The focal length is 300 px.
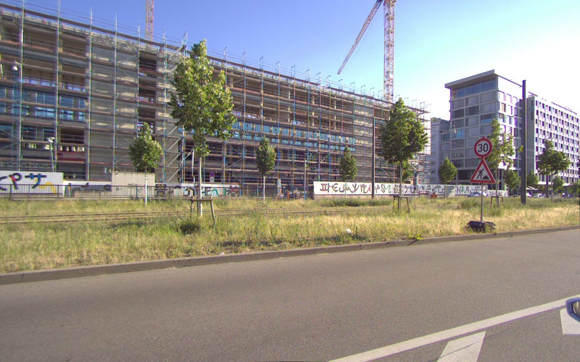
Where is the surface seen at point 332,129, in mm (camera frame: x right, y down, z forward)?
(7655, -9882, 56728)

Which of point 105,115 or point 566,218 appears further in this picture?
point 105,115

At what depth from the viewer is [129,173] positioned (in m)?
34.3

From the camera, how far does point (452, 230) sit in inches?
339

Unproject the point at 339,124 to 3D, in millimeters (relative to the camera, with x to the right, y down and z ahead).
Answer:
(10388, -12341, 65356)

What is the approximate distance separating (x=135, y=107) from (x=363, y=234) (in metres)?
40.9

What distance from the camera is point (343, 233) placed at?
7511 mm

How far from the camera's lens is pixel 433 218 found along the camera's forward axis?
11791 millimetres

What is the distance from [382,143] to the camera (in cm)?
1467

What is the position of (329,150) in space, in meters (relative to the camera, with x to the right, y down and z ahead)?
(7.06, -6.03, 56.13)

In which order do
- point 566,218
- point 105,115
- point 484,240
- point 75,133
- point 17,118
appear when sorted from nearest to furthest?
point 484,240
point 566,218
point 17,118
point 105,115
point 75,133

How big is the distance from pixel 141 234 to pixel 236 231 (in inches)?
93.3

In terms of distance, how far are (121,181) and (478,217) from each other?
114 ft

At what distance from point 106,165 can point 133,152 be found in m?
20.6

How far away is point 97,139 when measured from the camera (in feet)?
124

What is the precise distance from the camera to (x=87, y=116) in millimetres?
37144

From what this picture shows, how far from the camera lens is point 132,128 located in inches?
1567

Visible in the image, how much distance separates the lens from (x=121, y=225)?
9.82 m

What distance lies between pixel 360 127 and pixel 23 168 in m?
53.9

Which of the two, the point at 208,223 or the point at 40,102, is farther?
the point at 40,102

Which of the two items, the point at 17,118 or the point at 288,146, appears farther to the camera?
the point at 288,146

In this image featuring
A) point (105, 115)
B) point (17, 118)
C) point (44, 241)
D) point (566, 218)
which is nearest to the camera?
point (44, 241)

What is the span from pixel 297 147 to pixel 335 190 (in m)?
9.98
